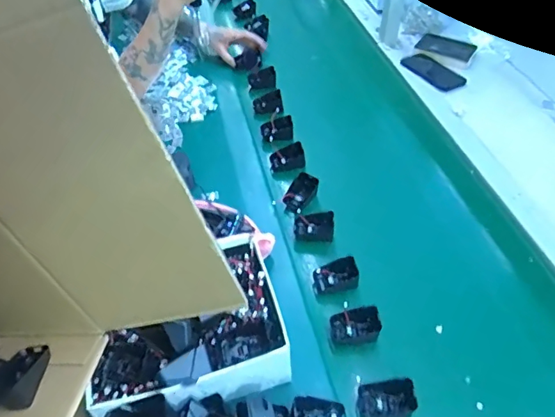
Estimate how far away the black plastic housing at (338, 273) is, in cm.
75.2
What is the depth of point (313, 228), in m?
0.81
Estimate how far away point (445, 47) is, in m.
1.31
